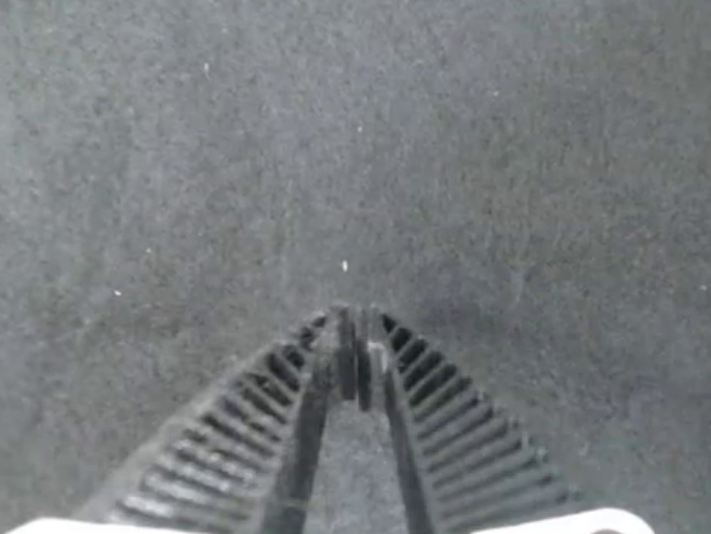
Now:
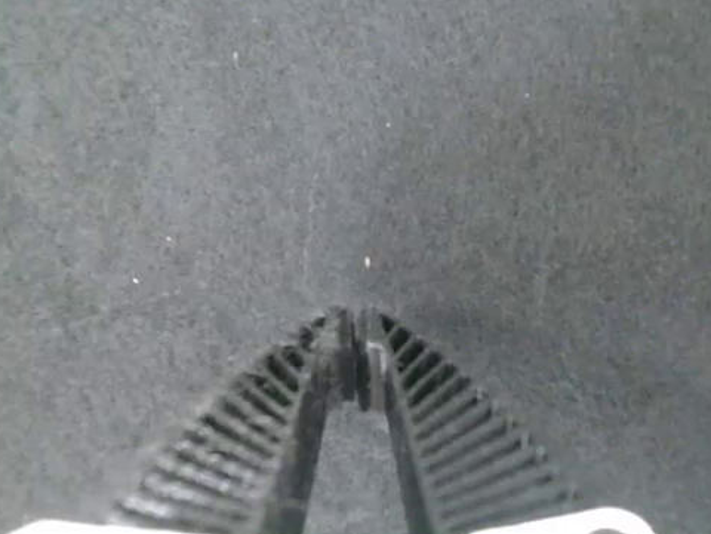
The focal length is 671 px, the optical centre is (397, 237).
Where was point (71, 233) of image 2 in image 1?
[53, 249]
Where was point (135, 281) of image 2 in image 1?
[117, 293]
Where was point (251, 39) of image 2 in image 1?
[221, 50]
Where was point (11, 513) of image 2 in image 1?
[5, 527]
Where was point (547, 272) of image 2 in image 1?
[524, 269]
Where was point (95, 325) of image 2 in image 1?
[80, 338]
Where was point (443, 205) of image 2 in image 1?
[417, 207]
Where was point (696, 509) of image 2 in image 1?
[683, 502]
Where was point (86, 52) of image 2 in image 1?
[60, 70]
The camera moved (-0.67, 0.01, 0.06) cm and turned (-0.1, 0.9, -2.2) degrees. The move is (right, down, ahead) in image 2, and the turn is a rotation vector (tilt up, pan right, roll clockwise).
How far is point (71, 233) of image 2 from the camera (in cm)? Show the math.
In image 1: (53, 249)
Lens distortion: small
Without the rotation = (53, 249) rotated by (0.1, -0.9, 2.2) degrees = (39, 234)
Shift in x = 39 - 71 = -32 px
Pixels from centre = 39 - 397 = -358 px
Depth = (focal length · move right - pixels from centre · move ahead) / shift = (671 · (-0.67) - (-358) · 0.06) / (-32) = (-449.57 - (-21.48)) / (-32) = -428.09 / (-32) = 13.4 cm
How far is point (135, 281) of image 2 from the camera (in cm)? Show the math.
In image 1: (117, 293)
Lens distortion: small
Without the rotation = (117, 293) rotated by (0.1, -0.9, 2.2) degrees = (103, 281)
Shift in x = 103 - 135 = -32 px
Pixels from centre = 103 - 397 = -294 px
Depth = (focal length · move right - pixels from centre · move ahead) / shift = (671 · (-0.67) - (-294) · 0.06) / (-32) = (-449.57 - (-17.64)) / (-32) = -431.93 / (-32) = 13.5 cm
